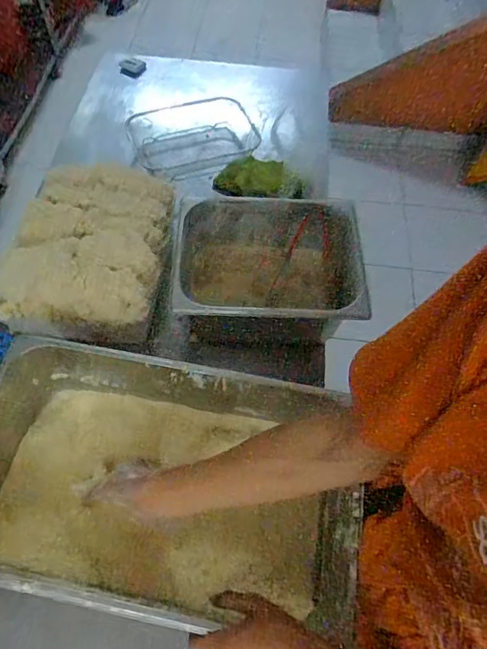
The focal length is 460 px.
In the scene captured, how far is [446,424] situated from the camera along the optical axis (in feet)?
1.155

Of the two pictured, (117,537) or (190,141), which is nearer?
(117,537)

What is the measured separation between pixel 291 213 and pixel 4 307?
0.564 m

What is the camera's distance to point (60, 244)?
2.562 feet

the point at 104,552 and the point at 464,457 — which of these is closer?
the point at 464,457

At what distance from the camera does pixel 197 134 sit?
1.194 metres

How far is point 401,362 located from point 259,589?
431mm

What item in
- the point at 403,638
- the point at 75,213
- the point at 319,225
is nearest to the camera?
the point at 403,638

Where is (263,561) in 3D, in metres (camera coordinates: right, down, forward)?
(0.027, 0.343, 0.654)

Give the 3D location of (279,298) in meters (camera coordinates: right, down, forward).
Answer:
(0.075, -0.056, 1.006)

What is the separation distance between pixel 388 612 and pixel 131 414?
0.462 m

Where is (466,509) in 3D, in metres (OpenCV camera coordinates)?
(0.162, 0.135, 0.340)

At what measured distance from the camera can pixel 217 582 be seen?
631 millimetres

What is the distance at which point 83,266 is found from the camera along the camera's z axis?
760mm

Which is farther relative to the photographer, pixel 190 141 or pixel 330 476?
pixel 190 141

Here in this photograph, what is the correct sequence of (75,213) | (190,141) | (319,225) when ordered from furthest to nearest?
(190,141)
(319,225)
(75,213)

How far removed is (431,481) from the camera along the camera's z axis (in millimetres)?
385

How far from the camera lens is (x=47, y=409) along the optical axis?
2.563 feet

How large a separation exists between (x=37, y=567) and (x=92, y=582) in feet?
0.265

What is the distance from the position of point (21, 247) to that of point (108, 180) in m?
0.231

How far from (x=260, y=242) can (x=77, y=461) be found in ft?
1.799

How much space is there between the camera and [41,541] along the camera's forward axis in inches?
25.06

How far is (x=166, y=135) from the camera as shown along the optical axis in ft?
3.883
